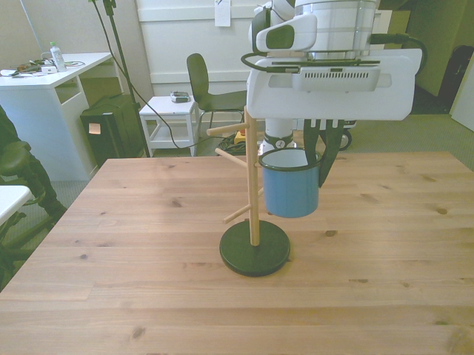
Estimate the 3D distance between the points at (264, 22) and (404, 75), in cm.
47.2
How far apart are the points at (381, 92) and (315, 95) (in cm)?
7.5
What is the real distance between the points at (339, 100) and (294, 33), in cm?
9.6
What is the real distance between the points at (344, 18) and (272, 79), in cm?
9.9
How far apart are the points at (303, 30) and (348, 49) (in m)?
0.052
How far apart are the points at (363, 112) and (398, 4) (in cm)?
15.7
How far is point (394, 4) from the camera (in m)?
0.373
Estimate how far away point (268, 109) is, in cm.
36.8
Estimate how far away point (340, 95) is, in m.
0.347
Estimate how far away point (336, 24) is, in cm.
29.4
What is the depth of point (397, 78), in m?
0.328
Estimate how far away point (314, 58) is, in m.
0.332
